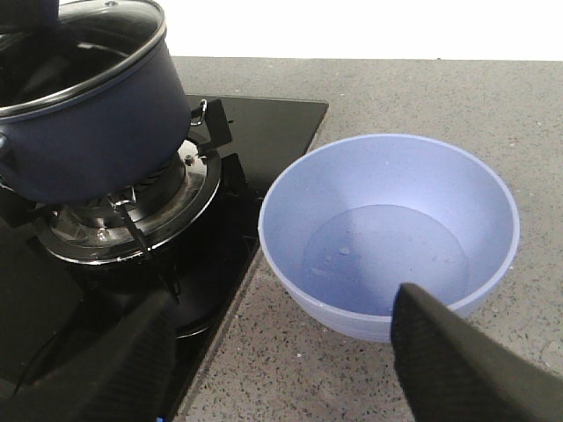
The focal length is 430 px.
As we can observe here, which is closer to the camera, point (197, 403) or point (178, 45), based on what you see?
point (197, 403)

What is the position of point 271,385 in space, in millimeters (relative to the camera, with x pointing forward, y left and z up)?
(268, 8, -114)

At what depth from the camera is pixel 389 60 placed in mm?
519

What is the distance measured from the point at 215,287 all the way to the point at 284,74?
0.314m

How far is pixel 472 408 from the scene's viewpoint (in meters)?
0.072

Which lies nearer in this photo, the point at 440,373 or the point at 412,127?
the point at 440,373

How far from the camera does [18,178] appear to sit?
0.309m

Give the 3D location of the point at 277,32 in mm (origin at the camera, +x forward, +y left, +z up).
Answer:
(553, 9, 216)

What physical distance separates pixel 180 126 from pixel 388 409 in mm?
247

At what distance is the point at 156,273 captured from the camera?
342 mm

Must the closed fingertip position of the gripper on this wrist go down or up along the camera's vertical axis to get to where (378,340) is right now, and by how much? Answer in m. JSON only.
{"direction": "down", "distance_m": 0.043}

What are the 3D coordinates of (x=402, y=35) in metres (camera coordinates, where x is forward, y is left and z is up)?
(0.507, -0.137, 0.194)

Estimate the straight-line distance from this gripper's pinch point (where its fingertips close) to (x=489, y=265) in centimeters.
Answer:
16.5

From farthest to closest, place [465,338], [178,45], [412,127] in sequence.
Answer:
1. [178,45]
2. [412,127]
3. [465,338]

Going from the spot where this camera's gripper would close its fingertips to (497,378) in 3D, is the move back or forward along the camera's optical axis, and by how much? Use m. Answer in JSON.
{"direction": "back", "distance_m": 0.047}

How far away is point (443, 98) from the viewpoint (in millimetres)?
446

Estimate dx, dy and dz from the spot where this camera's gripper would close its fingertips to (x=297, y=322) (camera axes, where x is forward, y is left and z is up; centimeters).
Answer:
(17.8, -0.8, -5.1)

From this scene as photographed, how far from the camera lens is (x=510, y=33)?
18.53 inches

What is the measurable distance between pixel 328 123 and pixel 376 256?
186mm

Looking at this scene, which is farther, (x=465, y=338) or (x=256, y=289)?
(x=256, y=289)

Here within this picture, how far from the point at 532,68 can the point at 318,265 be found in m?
0.334

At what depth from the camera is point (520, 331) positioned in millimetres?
266

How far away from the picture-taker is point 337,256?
1.029 ft

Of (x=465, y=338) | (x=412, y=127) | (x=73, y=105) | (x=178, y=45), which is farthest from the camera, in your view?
(x=178, y=45)

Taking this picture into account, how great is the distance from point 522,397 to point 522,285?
255 mm

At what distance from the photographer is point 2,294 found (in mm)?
352

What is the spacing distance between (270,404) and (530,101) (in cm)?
36.6
